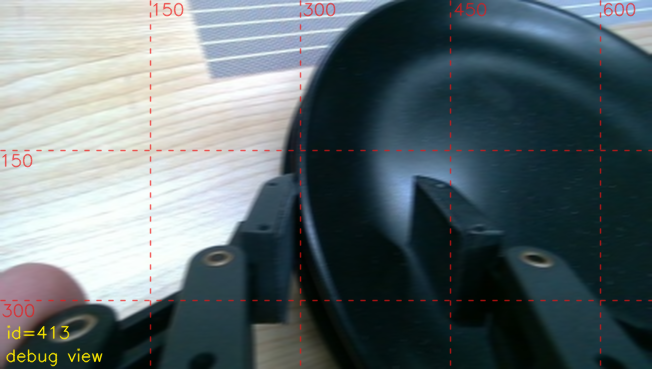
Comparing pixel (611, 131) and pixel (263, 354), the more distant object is pixel (611, 131).
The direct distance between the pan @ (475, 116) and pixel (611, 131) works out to 0.074 meters.
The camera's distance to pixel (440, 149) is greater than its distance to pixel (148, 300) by 0.028 meters.
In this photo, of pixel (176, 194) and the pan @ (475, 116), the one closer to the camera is pixel (176, 194).
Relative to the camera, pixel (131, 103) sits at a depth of 0.153 meters.
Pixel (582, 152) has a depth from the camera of 0.166 meters.
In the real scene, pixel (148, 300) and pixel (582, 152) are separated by 0.206 meters, point to point.
